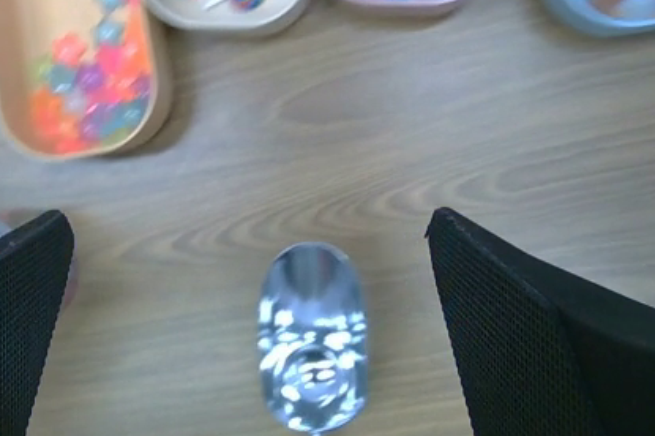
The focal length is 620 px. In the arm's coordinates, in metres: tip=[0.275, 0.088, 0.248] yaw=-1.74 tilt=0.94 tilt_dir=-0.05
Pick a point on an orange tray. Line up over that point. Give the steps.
Orange tray: pixel (74, 49)
Where the gripper would land: (327, 198)
Gap right in the image: about -0.161 m
Gap up in the image: about 0.098 m
Image right, in the arm's axes = (cos(yaw), sin(yaw)) = (cos(-1.74), sin(-1.74)) = (-0.168, -0.986)
Image up, in the arm's axes = (-sin(yaw), cos(yaw)) = (0.986, -0.168)
Move = gap right * image right + gap up * image up = -0.161 * (-0.168, -0.986) + 0.098 * (0.986, -0.168) = (0.124, 0.142) m
Target = tip + move = (0.275, 0.088) + (0.124, 0.142) = (0.399, 0.230) m
Length of the move = sqrt(0.124^2 + 0.142^2) = 0.189 m
Lined up to begin with (within 0.02 m)? 0.189 >= 0.02, so no
